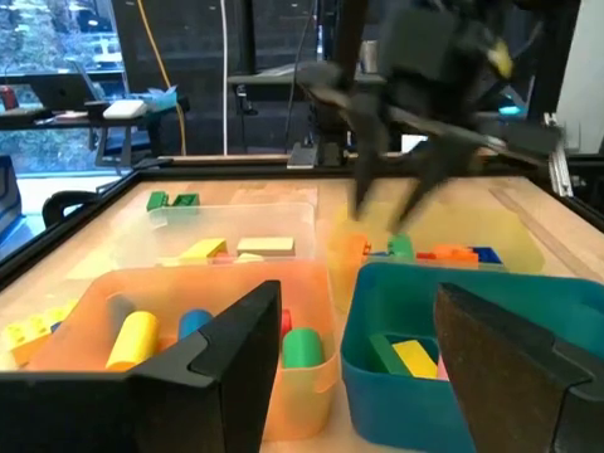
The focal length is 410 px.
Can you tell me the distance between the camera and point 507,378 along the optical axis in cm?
6.9

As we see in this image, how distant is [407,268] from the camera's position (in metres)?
0.33

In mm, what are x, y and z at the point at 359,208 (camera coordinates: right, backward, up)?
(43, -306, 14)

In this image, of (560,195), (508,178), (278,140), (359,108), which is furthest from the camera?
(278,140)

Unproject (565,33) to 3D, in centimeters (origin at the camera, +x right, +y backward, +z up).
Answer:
(41.9, -63.4, 30.7)

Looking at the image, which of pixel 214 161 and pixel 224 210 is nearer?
pixel 224 210

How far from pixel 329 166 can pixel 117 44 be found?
296.5 cm

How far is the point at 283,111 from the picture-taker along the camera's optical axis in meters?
1.20

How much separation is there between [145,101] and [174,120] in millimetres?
301

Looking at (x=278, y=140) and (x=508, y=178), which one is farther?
(x=278, y=140)

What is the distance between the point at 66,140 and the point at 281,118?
2.58m

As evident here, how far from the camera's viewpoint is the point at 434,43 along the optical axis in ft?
0.71

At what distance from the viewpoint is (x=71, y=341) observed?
0.948ft

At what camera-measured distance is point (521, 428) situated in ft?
0.22

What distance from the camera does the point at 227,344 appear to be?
7.0 centimetres

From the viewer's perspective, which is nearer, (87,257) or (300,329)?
(300,329)

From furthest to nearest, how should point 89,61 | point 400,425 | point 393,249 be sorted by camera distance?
1. point 89,61
2. point 393,249
3. point 400,425

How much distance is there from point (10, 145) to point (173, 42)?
1453mm

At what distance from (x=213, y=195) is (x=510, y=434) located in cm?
66.2

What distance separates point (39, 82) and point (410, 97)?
2493 mm

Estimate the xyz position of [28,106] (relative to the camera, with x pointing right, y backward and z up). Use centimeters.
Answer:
(-151.2, -227.0, 66.4)

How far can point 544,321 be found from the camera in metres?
0.32

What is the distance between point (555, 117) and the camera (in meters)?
0.69
